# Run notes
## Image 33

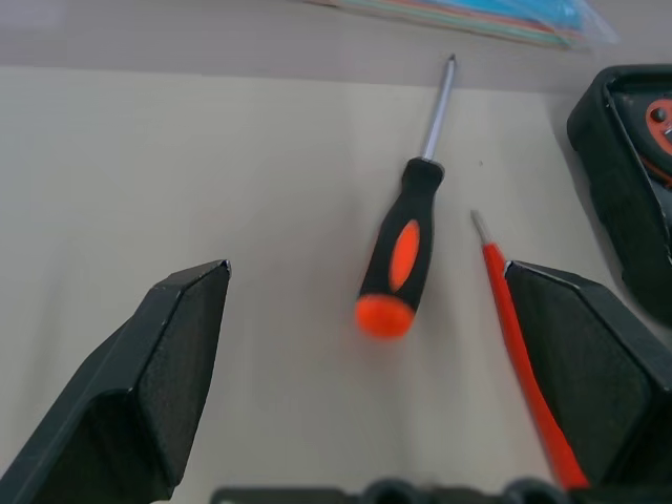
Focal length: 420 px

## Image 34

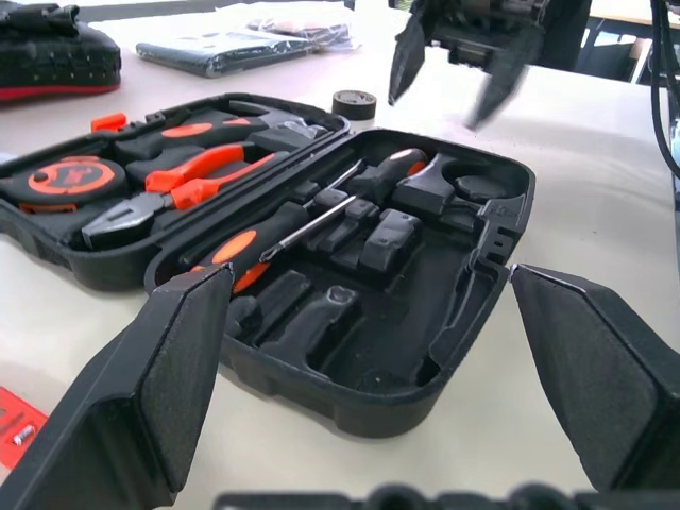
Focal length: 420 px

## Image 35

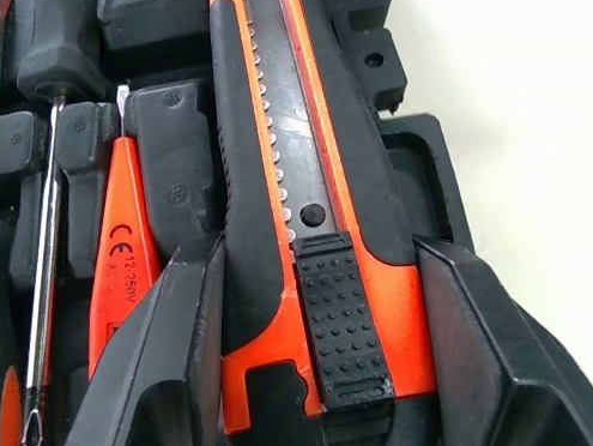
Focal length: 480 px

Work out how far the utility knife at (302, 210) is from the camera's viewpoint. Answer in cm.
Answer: about 10.6 centimetres
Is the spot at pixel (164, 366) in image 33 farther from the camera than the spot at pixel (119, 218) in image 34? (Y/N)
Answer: N
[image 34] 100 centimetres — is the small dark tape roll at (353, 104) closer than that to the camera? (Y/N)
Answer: Y
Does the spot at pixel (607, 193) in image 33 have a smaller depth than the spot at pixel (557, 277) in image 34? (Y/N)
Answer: N
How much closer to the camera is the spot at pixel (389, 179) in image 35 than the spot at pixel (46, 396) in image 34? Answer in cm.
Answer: 5.1 centimetres
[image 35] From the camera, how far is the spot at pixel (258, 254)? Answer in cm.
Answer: about 10.0 centimetres
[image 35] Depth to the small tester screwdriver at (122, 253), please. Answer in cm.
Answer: about 11.0 centimetres
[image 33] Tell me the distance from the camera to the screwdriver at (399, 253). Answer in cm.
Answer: about 16.5 centimetres
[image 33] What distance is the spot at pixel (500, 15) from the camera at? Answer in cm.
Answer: about 26.1 centimetres
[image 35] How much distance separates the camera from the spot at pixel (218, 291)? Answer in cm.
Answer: about 9.2 centimetres
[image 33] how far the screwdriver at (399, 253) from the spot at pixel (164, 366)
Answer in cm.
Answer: about 11.4 centimetres
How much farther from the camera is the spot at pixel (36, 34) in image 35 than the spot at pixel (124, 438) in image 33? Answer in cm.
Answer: 7.5 centimetres
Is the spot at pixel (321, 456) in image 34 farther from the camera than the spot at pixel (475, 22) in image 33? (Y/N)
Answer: N
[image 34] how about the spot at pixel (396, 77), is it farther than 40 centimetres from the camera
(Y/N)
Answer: N
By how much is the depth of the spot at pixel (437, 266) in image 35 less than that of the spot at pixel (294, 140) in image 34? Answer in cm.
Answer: 23.7 centimetres
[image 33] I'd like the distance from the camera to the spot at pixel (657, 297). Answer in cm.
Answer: about 18.0 centimetres
